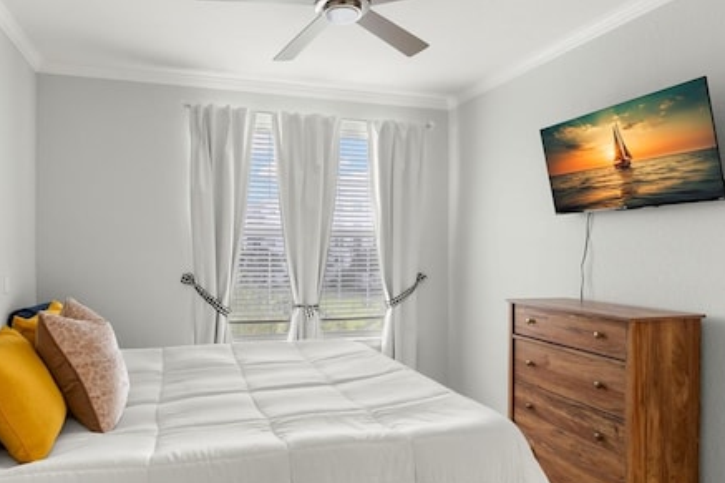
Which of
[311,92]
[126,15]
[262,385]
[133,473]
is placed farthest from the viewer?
[311,92]

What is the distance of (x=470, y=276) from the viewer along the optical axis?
4.40 metres

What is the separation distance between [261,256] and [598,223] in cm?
242

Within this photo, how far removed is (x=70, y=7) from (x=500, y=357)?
12.6ft

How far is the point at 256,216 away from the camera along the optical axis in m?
3.97

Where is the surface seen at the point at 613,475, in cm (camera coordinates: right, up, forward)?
(116, -111, 247)

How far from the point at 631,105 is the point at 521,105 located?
1143 mm

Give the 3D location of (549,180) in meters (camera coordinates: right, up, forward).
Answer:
(1.19, 0.40, 3.35)

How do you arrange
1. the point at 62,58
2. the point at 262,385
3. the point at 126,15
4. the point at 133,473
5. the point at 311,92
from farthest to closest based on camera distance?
the point at 311,92 → the point at 62,58 → the point at 126,15 → the point at 262,385 → the point at 133,473

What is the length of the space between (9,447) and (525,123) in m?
3.66

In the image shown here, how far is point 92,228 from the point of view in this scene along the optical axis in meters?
3.46

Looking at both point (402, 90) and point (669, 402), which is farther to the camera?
point (402, 90)

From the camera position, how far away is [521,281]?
3826 millimetres

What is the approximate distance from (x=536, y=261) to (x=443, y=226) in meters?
1.11

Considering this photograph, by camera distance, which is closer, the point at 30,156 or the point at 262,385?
the point at 262,385

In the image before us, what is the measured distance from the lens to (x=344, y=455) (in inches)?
59.6

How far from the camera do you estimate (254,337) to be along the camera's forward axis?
396 cm

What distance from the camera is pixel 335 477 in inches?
58.0

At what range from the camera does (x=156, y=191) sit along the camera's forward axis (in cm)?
364

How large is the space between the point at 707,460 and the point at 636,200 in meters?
1.32

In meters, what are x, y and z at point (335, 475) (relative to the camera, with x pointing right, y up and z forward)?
(-0.09, -0.71, 1.47)

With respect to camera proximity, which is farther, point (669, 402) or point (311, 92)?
point (311, 92)

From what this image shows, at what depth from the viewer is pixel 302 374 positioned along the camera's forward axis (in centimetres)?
234
